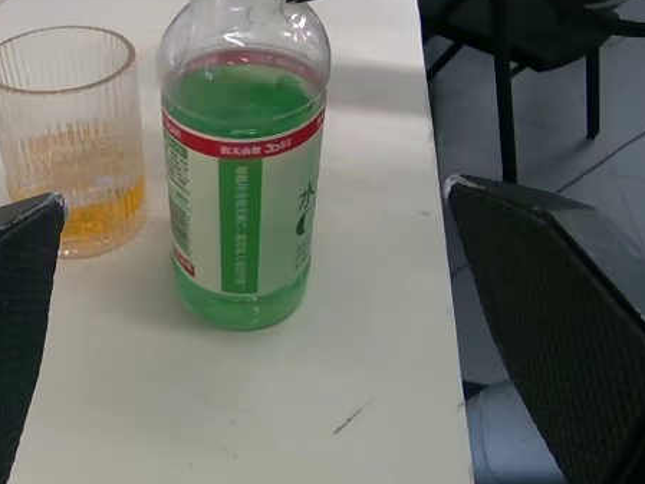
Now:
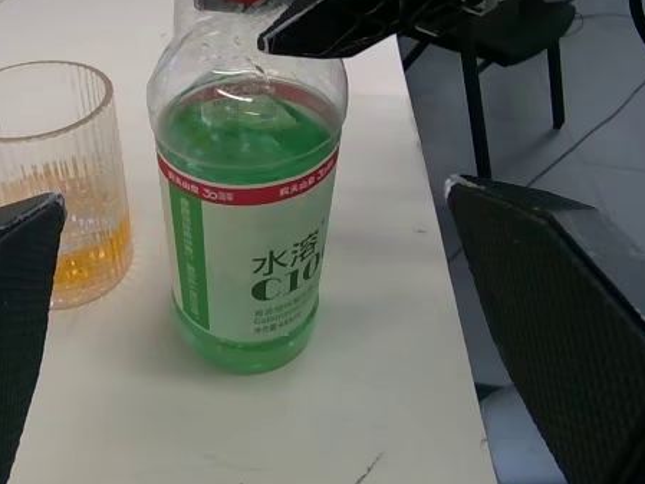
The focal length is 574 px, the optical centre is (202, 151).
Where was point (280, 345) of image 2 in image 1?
[269, 302]
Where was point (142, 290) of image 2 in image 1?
[152, 248]
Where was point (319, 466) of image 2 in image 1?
[302, 414]
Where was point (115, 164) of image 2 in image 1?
[133, 126]
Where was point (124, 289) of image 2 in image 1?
[134, 246]
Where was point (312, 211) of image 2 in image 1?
[310, 175]
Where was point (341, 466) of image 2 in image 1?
[322, 415]
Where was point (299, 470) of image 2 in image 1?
[283, 416]
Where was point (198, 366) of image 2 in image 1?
[198, 319]
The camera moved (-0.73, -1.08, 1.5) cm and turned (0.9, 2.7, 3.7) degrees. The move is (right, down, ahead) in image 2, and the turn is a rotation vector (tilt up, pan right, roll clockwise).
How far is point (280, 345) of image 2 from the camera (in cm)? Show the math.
Match in image 1: (269, 302)
Lens distortion: small
With the camera's turn undone = (269, 302) rotated by (-0.9, -2.7, -3.7) degrees = (252, 307)
Shift in y = 307 - 345 = -38 px
Pixels from centre = 307 - 151 = 156 px
Depth = (focal length * move down - pixels from centre * move ahead) / shift = (574 * (-1.08) - 156 * 1.5) / (-38) = (-619.92 - 234) / (-38) = -853.92 / (-38) = 22.5 cm
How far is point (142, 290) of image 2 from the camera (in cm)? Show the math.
Match in image 1: (152, 248)
Lens distortion: small
With the camera's turn undone = (152, 248) rotated by (-0.9, -2.7, -3.7) degrees = (131, 262)
Shift in y = 262 - 290 = -28 px
Pixels from centre = 262 - 151 = 111 px
Depth = (focal length * move down - pixels from centre * move ahead) / shift = (574 * (-1.08) - 111 * 1.5) / (-28) = (-619.92 - 166.5) / (-28) = -786.42 / (-28) = 28.1 cm
